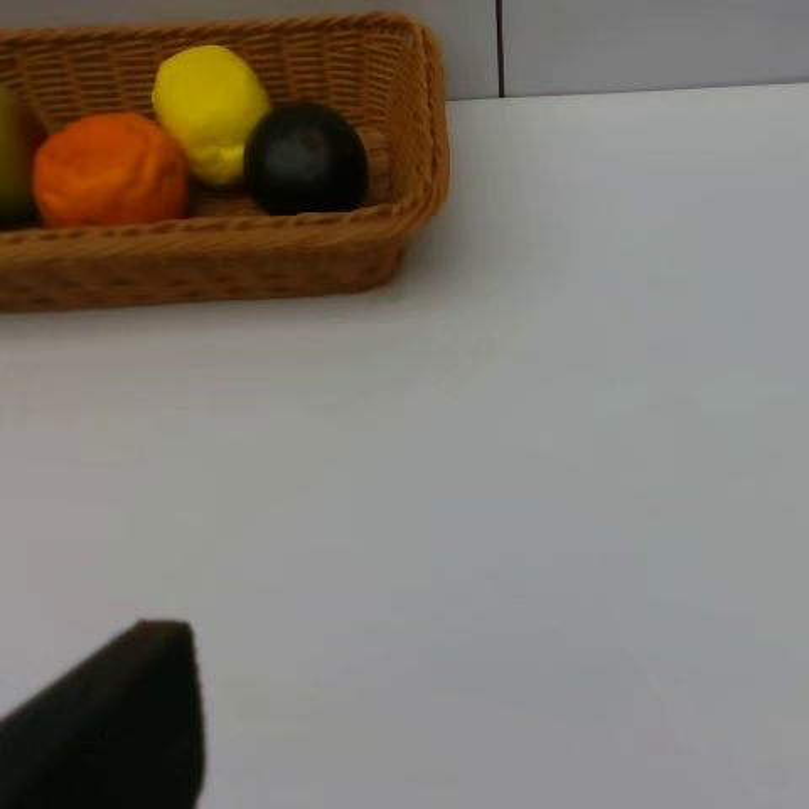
### How far away does the tan basket sit from the point where this was shot? [inches]
roughly 23.7 inches

### The lemon: how wide? [inches]
roughly 2.1 inches

### Could you work out the distance between the tan basket at <373, 66> and the lemon at <211, 100>? [inches]
roughly 4.3 inches

